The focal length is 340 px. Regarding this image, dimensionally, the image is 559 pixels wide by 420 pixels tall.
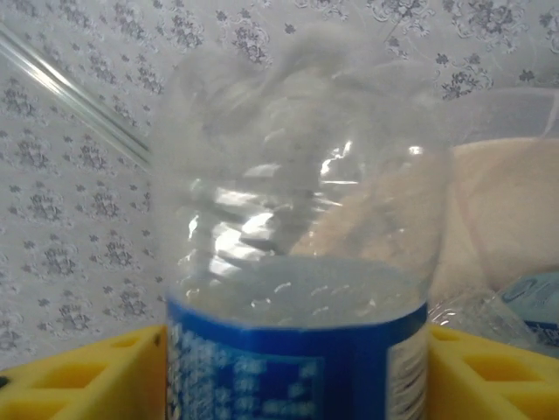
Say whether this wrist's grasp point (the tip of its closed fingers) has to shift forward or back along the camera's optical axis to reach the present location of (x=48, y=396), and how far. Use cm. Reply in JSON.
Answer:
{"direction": "back", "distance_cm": 3.5}

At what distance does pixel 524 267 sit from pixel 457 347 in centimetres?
26.2

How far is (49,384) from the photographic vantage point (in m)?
0.07

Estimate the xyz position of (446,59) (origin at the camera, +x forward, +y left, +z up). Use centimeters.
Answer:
(36.9, -18.1, 16.4)

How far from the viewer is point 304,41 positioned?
40.3cm

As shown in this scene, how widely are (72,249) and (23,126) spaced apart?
0.21m

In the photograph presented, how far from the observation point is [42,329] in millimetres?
476

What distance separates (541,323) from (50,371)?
0.24m

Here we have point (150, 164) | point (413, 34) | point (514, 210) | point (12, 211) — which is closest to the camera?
point (514, 210)

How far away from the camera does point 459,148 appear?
22.4 cm

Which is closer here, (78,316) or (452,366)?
(452,366)

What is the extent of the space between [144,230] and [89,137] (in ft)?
0.61

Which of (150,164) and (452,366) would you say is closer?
(452,366)

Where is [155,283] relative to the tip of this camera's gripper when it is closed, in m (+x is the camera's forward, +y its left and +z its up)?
(0.509, 0.222, -0.093)

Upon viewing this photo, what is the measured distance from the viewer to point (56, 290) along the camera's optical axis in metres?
0.50

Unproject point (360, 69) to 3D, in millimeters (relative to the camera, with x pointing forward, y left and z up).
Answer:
(406, -95, 168)

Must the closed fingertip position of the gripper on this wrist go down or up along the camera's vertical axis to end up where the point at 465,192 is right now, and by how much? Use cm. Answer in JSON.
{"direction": "up", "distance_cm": 4.8}

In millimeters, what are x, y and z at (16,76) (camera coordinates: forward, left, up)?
(542, 424, 214)

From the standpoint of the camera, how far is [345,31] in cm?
38.0

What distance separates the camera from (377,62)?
1.294 ft

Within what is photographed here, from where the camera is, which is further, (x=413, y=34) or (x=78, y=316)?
(x=78, y=316)

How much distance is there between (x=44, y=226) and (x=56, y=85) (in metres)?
0.24

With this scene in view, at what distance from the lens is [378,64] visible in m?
0.40

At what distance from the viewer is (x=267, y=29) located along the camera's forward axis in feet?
1.33

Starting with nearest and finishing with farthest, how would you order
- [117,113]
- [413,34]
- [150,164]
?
[413,34], [117,113], [150,164]

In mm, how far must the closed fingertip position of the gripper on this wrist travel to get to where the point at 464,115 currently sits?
194

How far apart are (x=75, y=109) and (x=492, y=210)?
63.7cm
